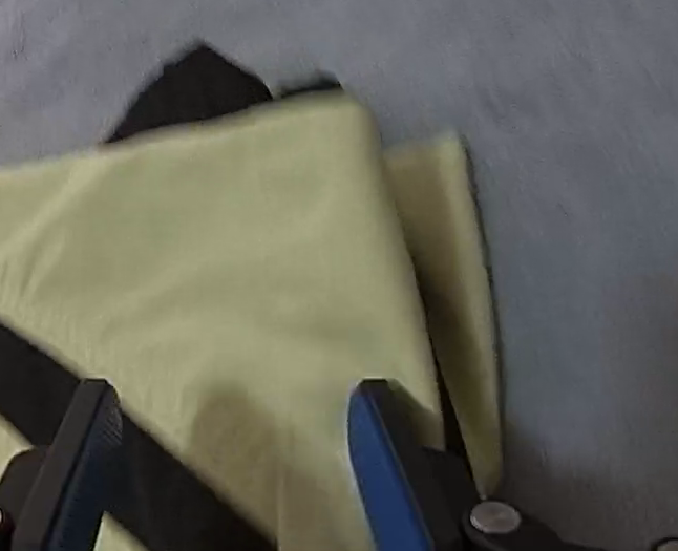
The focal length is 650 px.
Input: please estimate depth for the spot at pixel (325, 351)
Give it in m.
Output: 0.115
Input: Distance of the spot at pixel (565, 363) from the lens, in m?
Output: 0.128
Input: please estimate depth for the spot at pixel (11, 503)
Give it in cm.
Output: 7.3
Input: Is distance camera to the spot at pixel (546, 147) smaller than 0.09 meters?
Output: No
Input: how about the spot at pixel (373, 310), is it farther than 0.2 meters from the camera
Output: No
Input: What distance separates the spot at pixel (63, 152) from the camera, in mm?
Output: 246
